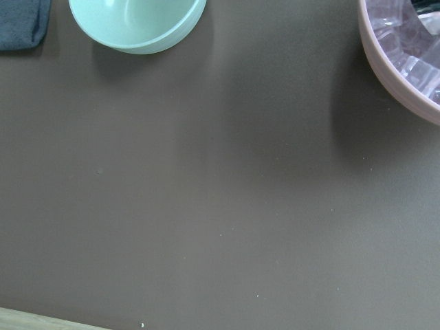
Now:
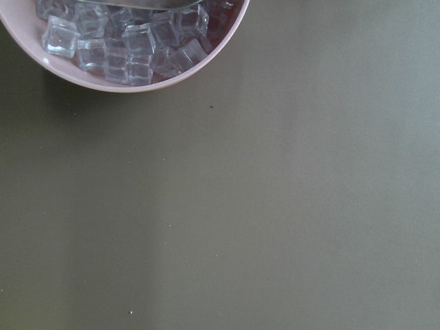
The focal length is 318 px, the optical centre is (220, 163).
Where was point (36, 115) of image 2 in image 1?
[324, 172]
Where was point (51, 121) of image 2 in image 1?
[343, 178]
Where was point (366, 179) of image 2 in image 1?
out of view
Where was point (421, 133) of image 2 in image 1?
out of view
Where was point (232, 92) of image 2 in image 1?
out of view
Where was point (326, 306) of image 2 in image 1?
out of view
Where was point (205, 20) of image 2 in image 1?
out of view
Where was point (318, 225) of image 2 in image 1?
out of view
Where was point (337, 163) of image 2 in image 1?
out of view
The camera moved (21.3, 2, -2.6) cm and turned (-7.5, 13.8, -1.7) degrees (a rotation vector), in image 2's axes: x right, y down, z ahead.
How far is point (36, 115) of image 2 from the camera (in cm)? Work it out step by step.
Same point in image 1: (324, 172)
Lens distortion: small
Without the rotation = (324, 172) rotated by (7.5, -13.8, 1.7) degrees = (244, 132)
Shift in x = 244 − 36 = 208 px
Pixels from centre = 244 − 220 = 24 px
Depth = (focal length × move right − pixels from centre × move ahead) / shift = (318 × 21.3 − 24 × (-2.6)) / 208 = (6773.4 − (-62.4)) / 208 = 6835.8 / 208 = 32.9 cm
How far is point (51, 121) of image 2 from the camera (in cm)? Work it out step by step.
Same point in image 1: (343, 178)
Lens distortion: small
Without the rotation = (343, 178) rotated by (7.5, -13.8, 1.7) degrees = (261, 139)
Shift in x = 261 − 51 = 210 px
Pixels from centre = 261 − 220 = 41 px
Depth = (focal length × move right − pixels from centre × move ahead) / shift = (318 × 21.3 − 41 × (-2.6)) / 210 = (6773.4 − (-106.6)) / 210 = 6880 / 210 = 32.8 cm
